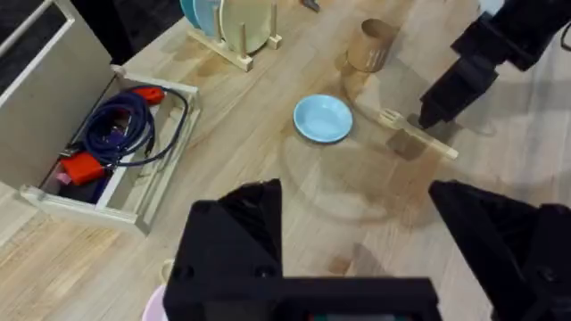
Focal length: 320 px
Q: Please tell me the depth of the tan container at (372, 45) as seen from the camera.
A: Approximately 45.8 centimeters.
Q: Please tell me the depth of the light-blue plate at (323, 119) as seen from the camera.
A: Approximately 44.2 centimeters.
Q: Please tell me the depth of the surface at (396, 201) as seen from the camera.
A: Approximately 39.0 centimeters.
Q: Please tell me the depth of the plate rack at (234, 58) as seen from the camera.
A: Approximately 47.6 centimeters.
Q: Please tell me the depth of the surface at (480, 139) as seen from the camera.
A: Approximately 44.7 centimeters.
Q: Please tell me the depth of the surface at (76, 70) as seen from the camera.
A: Approximately 34.6 centimeters.
